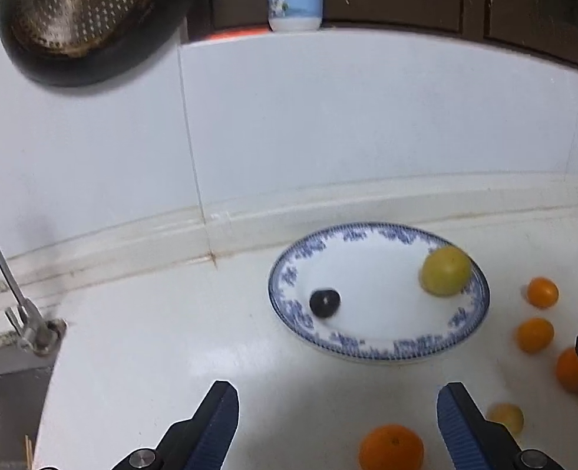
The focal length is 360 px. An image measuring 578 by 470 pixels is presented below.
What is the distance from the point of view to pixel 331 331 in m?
0.29

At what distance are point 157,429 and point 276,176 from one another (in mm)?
292

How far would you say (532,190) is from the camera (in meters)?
0.48

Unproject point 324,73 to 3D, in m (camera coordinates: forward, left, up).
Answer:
(0.368, -0.034, 0.178)

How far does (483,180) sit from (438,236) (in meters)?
0.12

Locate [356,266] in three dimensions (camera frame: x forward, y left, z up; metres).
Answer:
(0.385, -0.073, -0.033)

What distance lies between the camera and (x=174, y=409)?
0.812ft

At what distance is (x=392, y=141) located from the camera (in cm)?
42.2

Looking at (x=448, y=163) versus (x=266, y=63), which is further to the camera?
(x=448, y=163)

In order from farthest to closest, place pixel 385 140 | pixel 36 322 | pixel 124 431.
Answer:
pixel 385 140
pixel 36 322
pixel 124 431

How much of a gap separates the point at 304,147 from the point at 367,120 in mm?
80

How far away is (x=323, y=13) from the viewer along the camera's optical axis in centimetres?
35.7

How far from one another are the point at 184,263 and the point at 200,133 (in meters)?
0.15

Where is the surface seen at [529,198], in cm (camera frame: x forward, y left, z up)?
(48.2, -37.5, 7.3)

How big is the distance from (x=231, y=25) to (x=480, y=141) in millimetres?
357

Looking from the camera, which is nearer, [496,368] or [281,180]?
[496,368]

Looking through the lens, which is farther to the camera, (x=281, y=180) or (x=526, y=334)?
(x=281, y=180)

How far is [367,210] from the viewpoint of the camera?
1.459 ft

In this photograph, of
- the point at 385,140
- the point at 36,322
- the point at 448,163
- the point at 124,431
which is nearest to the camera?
the point at 124,431

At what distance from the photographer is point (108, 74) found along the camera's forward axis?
1.018ft

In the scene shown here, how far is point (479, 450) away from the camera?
0.221ft

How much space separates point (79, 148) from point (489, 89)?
502 millimetres

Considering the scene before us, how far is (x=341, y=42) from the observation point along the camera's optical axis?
13.93 inches
